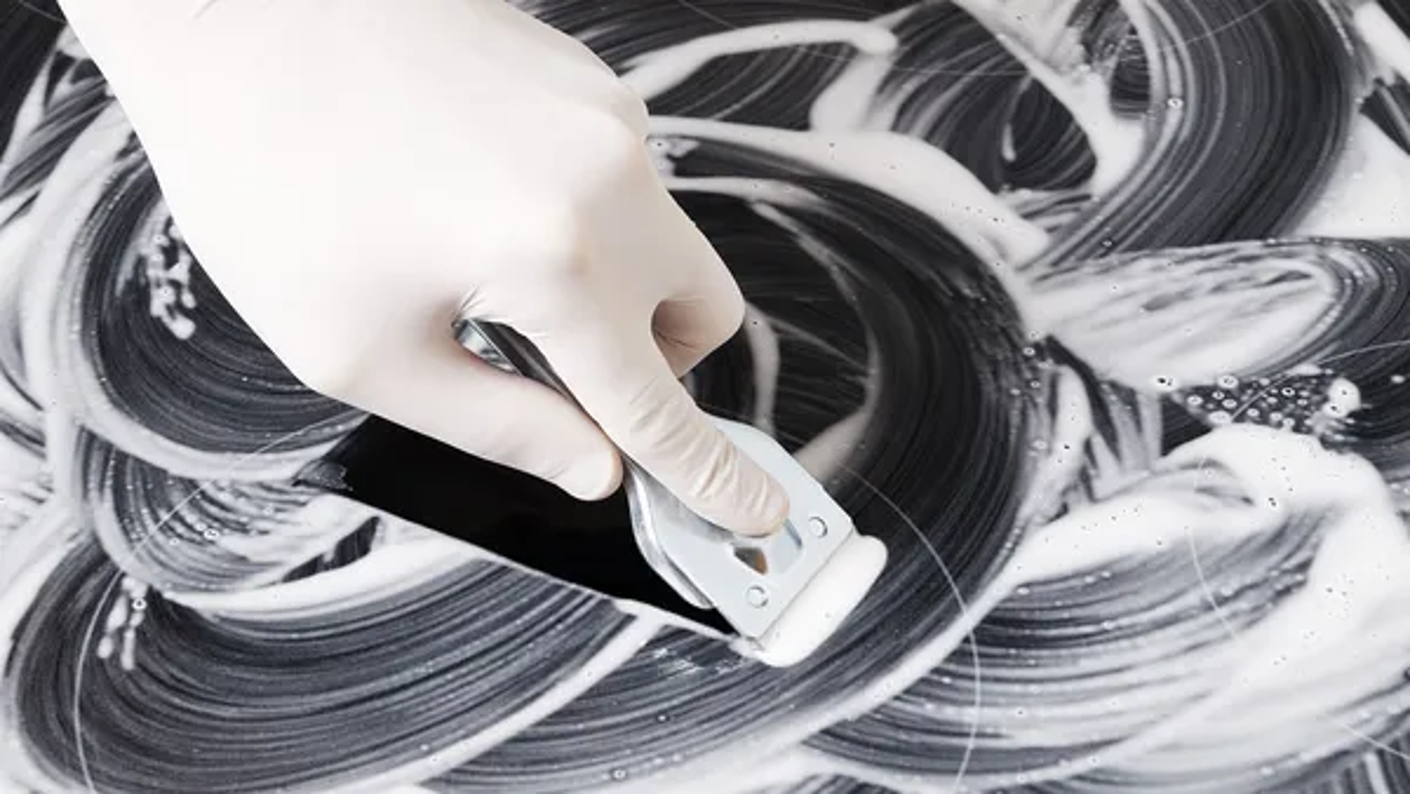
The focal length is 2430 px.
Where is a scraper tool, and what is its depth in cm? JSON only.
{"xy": [724, 562], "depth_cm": 57.7}
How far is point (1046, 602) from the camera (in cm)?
57.8
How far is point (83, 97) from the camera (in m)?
0.69
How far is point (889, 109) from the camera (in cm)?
65.6
